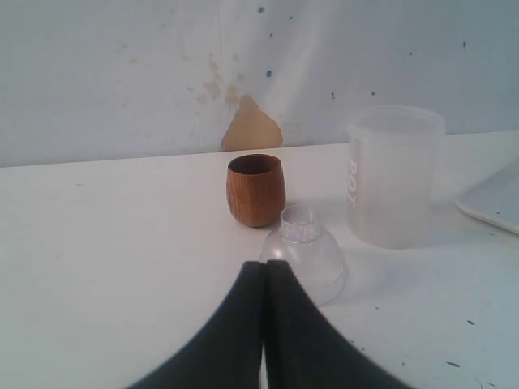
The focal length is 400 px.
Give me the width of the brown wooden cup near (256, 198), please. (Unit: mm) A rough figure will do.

73 millimeters

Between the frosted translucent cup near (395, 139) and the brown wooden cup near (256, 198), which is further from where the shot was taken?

the brown wooden cup

